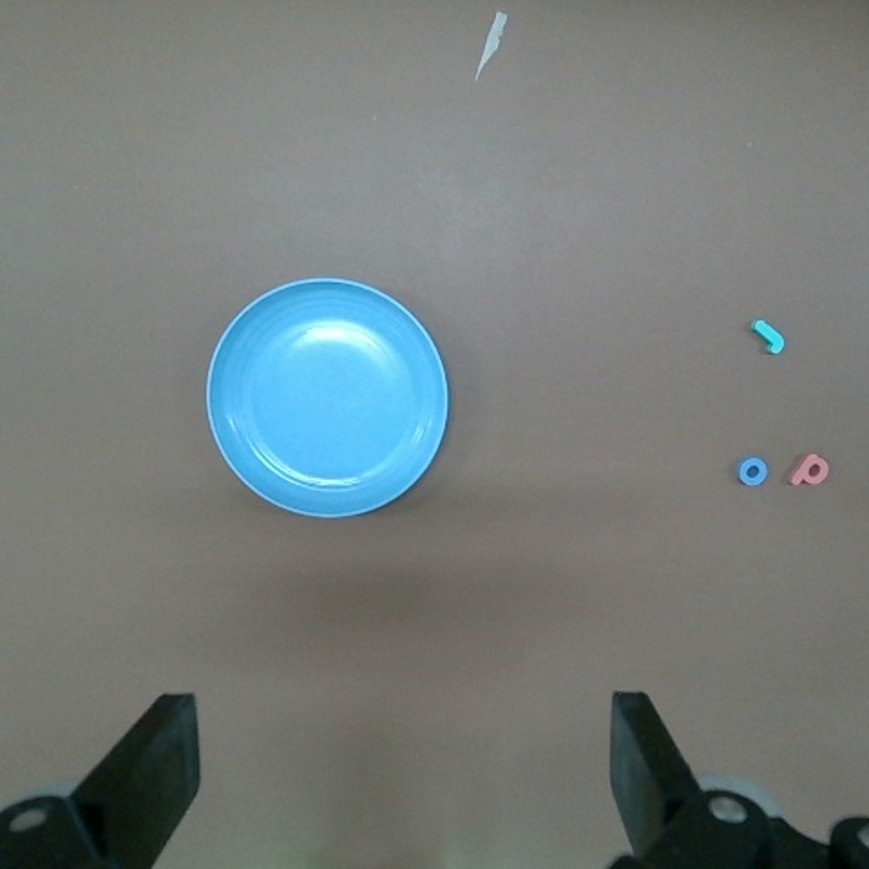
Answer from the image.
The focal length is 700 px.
[request] the blue plate how wide
[reply] 19.5 cm
[request] depth from camera for the blue plate
[reply] 59.3 cm
